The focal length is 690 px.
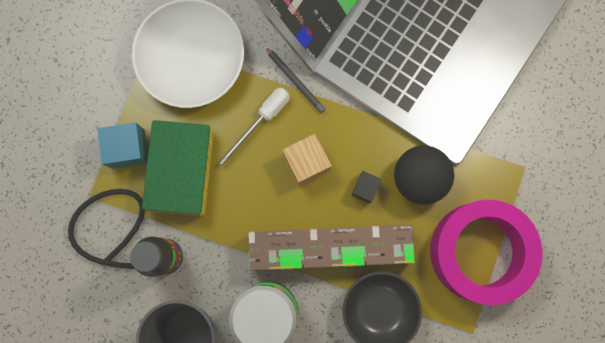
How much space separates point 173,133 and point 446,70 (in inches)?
12.82

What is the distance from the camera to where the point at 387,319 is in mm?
780

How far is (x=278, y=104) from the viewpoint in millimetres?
796

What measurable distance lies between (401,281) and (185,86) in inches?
13.27

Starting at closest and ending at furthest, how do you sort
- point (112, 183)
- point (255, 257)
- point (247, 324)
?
point (247, 324), point (255, 257), point (112, 183)

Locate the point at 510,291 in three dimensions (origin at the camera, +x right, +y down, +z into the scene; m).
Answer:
(0.224, 0.128, 0.741)

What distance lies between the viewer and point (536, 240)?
0.75 m

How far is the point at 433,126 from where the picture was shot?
0.80 m

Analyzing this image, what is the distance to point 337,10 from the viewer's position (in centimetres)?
79.2

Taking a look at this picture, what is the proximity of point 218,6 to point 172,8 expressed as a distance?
2.30 inches

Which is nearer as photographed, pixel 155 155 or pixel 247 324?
pixel 247 324

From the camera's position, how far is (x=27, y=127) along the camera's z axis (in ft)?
2.67

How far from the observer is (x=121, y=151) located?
0.77 meters

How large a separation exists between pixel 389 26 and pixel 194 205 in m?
0.31

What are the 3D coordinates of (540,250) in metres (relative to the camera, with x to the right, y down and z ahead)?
(0.258, 0.085, 0.746)

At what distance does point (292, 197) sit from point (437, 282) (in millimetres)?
193

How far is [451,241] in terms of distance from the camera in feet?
2.45

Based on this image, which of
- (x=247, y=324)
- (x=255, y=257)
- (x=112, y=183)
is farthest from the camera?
(x=112, y=183)

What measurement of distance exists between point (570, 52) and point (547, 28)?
4.2cm

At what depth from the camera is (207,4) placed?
80.0 cm

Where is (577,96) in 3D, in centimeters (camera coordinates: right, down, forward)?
(32.7, -8.9, 81.8)

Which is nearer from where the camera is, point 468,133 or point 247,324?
point 247,324
